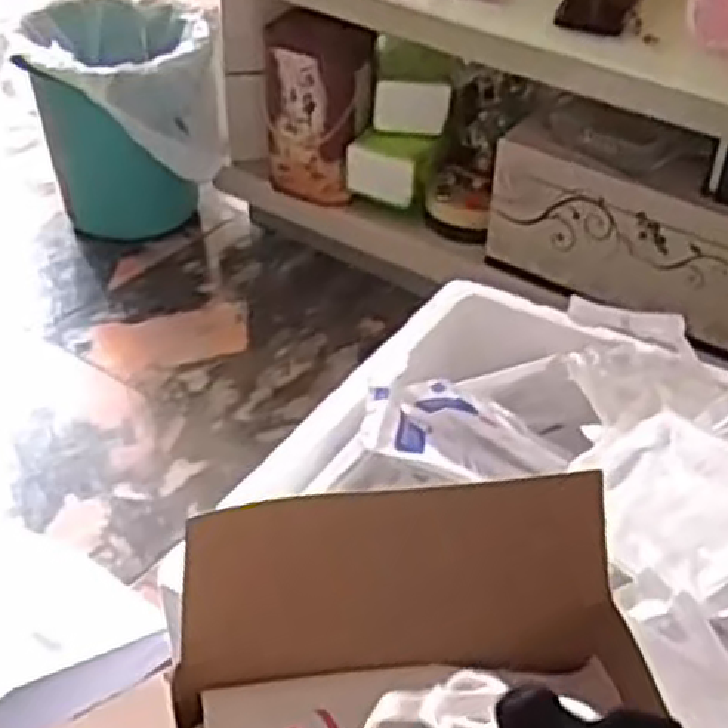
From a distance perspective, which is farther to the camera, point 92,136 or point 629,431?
point 92,136

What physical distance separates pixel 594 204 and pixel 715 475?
0.540m

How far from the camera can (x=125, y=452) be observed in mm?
1239

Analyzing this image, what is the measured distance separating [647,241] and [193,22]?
67.4cm

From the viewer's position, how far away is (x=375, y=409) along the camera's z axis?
2.670ft

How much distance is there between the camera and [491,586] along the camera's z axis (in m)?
0.447

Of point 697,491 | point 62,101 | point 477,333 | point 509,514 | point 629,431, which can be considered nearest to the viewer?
point 509,514

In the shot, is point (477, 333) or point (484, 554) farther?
point (477, 333)

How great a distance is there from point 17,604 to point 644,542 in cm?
59.6

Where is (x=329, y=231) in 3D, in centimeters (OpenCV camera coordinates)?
(-4.6, -17.7, 148.1)

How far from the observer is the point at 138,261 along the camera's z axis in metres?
1.548

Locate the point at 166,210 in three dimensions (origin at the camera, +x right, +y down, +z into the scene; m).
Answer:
(-0.273, -0.212, 1.546)

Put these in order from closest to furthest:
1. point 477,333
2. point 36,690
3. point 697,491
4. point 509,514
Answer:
point 509,514 → point 697,491 → point 36,690 → point 477,333

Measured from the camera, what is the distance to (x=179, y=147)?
1.469 m

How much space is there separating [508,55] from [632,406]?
0.570 m

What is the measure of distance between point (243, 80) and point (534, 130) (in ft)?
1.313

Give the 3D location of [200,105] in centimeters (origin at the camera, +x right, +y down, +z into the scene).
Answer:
(-21.2, -33.5, 145.1)

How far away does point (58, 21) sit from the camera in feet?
4.947

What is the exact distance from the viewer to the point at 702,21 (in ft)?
3.684

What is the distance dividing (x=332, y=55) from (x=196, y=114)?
21.7 centimetres

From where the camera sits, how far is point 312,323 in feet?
4.669

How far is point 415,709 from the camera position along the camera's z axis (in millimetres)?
299

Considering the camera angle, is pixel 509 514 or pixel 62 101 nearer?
pixel 509 514
